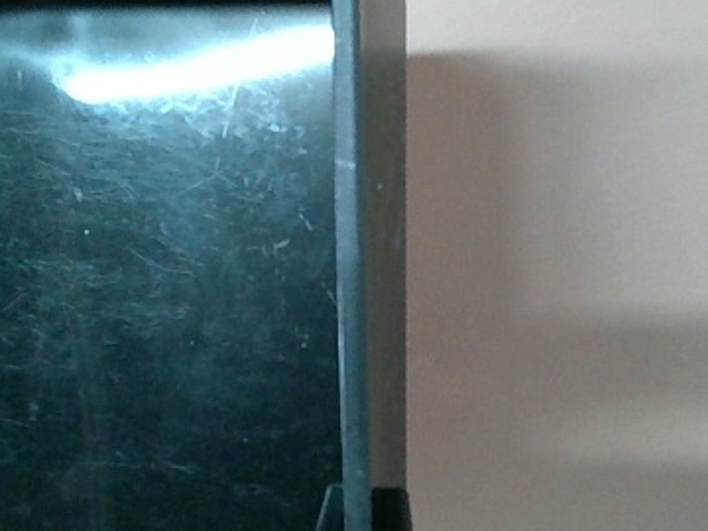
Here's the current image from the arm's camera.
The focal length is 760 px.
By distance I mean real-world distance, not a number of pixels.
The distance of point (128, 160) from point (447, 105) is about 11.9cm.
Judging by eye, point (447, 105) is 28.7cm from the camera.
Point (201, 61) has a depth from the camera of 22.5cm.
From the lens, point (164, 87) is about 22.8cm away.
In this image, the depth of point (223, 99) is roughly 22.5cm.
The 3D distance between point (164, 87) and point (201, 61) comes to 1.4cm.
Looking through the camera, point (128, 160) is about 23.3cm away.
